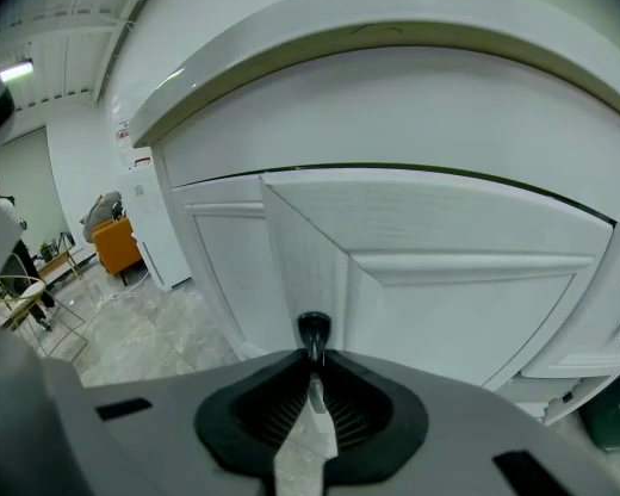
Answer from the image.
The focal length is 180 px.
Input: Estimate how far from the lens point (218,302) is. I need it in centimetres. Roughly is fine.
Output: 38
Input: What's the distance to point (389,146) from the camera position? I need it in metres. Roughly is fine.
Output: 0.12
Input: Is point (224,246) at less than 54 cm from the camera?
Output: yes
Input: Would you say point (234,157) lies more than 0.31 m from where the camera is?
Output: no
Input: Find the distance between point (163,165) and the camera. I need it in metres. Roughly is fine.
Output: 0.26
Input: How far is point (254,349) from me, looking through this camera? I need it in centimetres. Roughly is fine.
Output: 43
